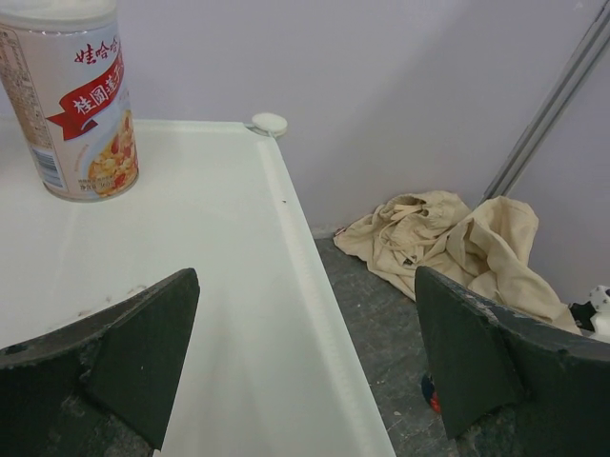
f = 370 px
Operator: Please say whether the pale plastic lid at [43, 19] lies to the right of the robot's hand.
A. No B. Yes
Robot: A
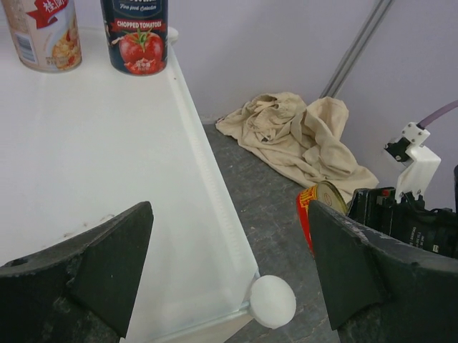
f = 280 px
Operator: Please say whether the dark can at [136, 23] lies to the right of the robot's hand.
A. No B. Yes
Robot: A
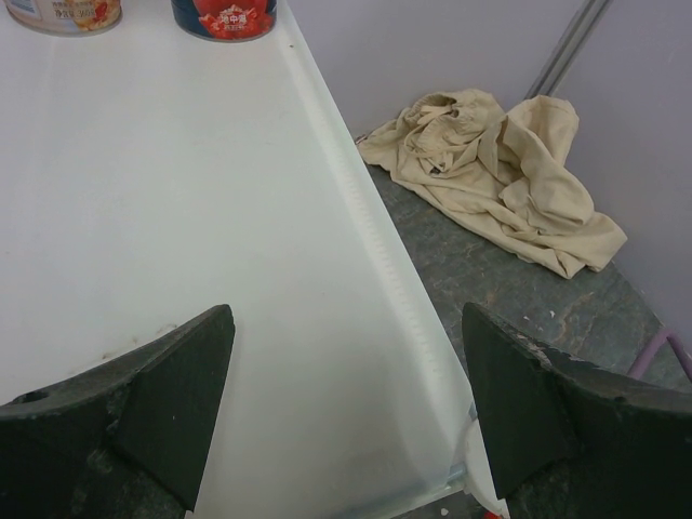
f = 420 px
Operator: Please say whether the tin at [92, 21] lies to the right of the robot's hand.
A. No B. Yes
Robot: A
